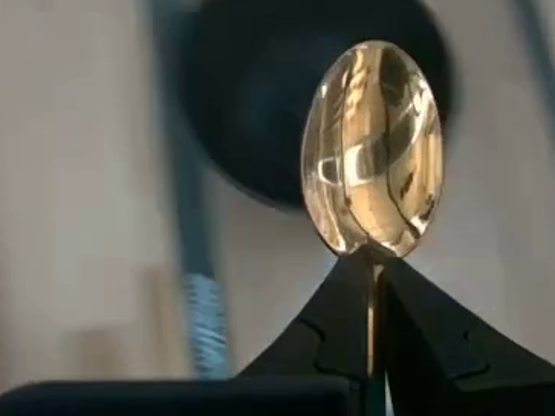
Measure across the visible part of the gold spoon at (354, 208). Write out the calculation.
Actual size ≈ 2.8 cm
Edge pixels: (306, 208), (433, 208)
Size in pixels = 433 − 306 = 127 px
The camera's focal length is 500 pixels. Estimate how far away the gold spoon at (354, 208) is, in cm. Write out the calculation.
Distance = focal length × actual size ÷ size in pixels = 500 × 2.8 ÷ 127 = 11.0 cm
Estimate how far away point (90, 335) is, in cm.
26.8
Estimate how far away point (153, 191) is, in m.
0.294
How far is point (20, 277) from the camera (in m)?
0.269
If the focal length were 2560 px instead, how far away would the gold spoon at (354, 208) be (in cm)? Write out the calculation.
Distance = focal length × actual size ÷ size in pixels = 2560 × 2.8 ÷ 127 = 56.4 cm
